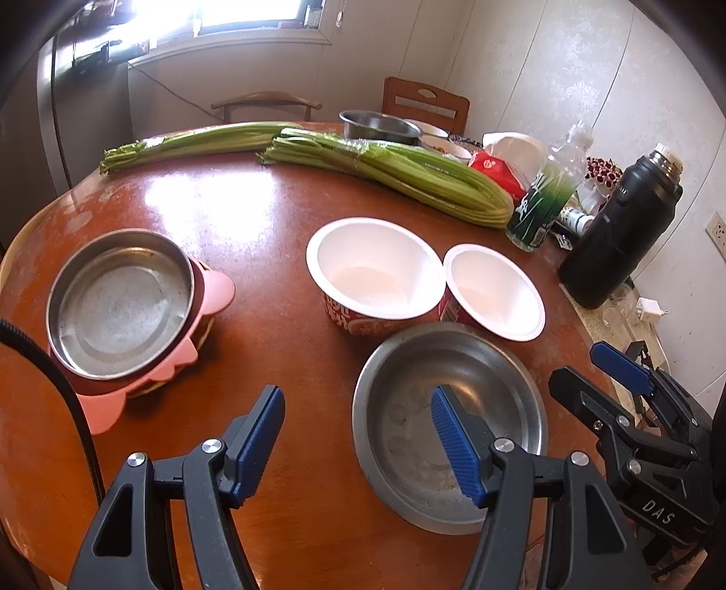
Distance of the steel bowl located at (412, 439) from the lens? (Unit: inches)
7.3 inches.
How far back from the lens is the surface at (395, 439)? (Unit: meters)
0.181 meters.
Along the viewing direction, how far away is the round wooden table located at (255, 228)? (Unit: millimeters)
285 millimeters.
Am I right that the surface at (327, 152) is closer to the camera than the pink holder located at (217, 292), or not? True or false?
False.
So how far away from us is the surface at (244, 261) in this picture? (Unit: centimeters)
25.3 centimeters.
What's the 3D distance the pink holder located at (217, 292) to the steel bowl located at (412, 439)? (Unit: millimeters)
178 millimeters.
